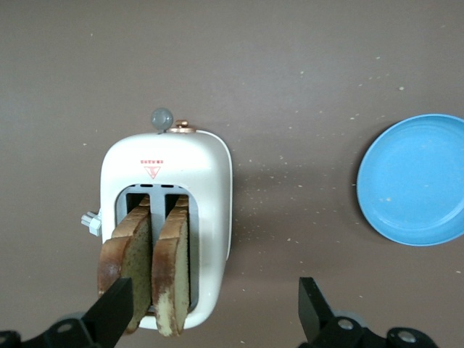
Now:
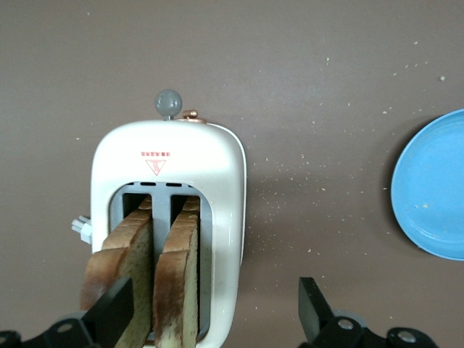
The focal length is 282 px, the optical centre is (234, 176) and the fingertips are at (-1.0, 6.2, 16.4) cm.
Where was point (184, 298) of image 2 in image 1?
[175, 273]
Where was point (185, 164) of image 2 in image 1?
[176, 169]
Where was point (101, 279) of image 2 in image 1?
[112, 259]
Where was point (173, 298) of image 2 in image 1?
[166, 272]
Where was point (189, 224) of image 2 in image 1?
[180, 217]
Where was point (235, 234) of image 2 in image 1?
[219, 225]
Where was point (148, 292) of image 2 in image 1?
[148, 272]
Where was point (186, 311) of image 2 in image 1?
[178, 284]
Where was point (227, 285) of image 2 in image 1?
[212, 265]
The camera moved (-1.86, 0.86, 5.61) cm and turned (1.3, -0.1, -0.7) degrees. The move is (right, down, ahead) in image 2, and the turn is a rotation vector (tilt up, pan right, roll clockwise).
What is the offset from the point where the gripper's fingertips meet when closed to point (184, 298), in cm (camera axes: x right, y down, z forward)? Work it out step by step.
Match in image 1: (175, 273)
Lens distortion: small
With the camera's turn undone = (175, 273) rotated by (-1.3, 0.1, 0.7) degrees = (174, 279)
Parallax in y = 279 - 298 = -19 px
Pixels from centre = 279 - 176 = 103 px
Depth = (focal length * move down - pixels from centre * move ahead) / parallax = (282 * 0.86 - 103 * 5.61) / (-19) = (242.52 - 577.83) / (-19) = -335.31 / (-19) = 17.6 cm
Right of the camera = (x - centre x) * depth / focal length = (184 - 234) * 17.6 / 282 = -3.1 cm
Down from the camera = (y - centre y) * depth / focal length = (298 - 176) * 17.6 / 282 = 7.6 cm
From the fingertips = (right, down, depth) - fingertips = (-3.1, 7.6, 17.6) - (-1.0, 6.2, 16.4) = (-2.1, 1.4, 1.2) cm
Would closing now pinch that exact spot? maybe
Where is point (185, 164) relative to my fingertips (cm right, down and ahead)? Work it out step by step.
Match in image 1: (176, 169)
Lens distortion: small
With the camera's turn undone = (176, 169) rotated by (-1.3, 0.1, 0.7) degrees = (177, 175)
Parallax in y = 175 - 164 = 11 px
Pixels from centre = 175 - 176 = -1 px
Depth = (focal length * move down - pixels from centre * move ahead) / parallax = (282 * 0.86 - (-1) * 5.61) / 11 = (242.52 - (-5.61)) / 11 = 248.13 / 11 = 22.6 cm
Right of the camera = (x - centre x) * depth / focal length = (185 - 234) * 22.6 / 282 = -3.9 cm
Down from the camera = (y - centre y) * depth / focal length = (164 - 176) * 22.6 / 282 = -1.0 cm
From the fingertips = (right, down, depth) - fingertips = (-3.9, -1.0, 22.6) - (-1.0, 6.2, 16.4) = (-2.9, -7.2, 6.2) cm
Would closing now pinch that exact spot? no
